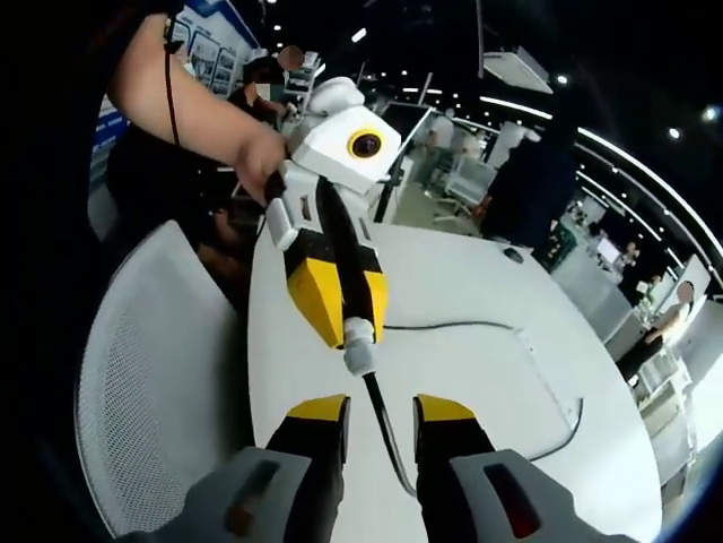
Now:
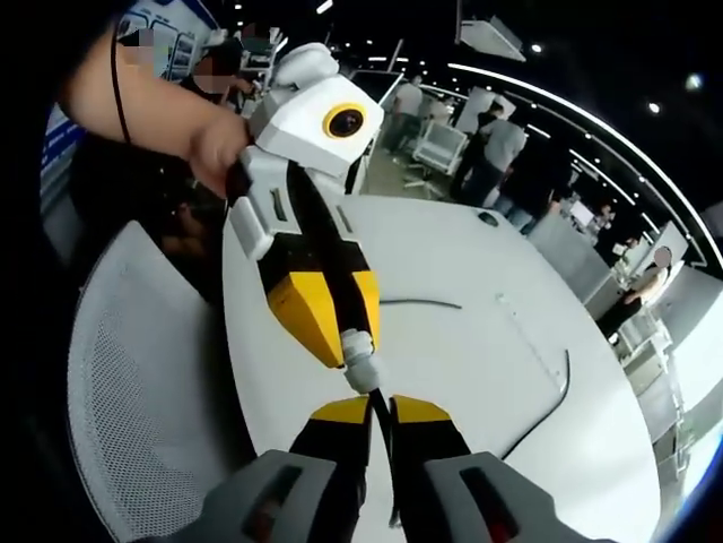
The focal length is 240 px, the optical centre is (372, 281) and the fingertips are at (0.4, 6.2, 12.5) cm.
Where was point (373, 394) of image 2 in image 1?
[368, 379]
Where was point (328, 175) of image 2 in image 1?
[352, 191]
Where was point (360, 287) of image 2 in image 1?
[369, 284]
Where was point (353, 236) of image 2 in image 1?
[370, 243]
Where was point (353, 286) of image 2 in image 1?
[362, 282]
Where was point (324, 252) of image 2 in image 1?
[341, 251]
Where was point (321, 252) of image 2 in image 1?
[338, 250]
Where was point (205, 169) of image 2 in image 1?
[248, 176]
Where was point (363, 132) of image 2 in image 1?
[382, 155]
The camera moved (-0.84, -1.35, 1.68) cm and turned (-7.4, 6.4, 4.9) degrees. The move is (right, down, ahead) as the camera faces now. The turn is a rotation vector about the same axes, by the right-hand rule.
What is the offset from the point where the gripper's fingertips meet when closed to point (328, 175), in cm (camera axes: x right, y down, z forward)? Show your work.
In image 1: (352, 191)
Lens distortion: too large to triangulate
Depth ~ 17.0 cm
Right of the camera ~ -3.4 cm
Down from the camera ~ -8.1 cm
Offset = (right, down, depth) - fingertips = (-3.4, -8.1, 17.0) - (0.4, 6.2, 12.5) = (-3.8, -14.3, 4.5) cm
Would closing now pinch that exact spot? no
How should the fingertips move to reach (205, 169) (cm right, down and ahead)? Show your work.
In image 1: (248, 176)
Lens distortion: too large to triangulate
Depth ~ 13.2 cm
Right of the camera ~ -12.5 cm
Down from the camera ~ -8.4 cm
Offset = (right, down, depth) - fingertips = (-12.5, -8.4, 13.2) - (0.4, 6.2, 12.5) = (-12.9, -14.6, 0.7) cm
Would closing now pinch that exact spot? no
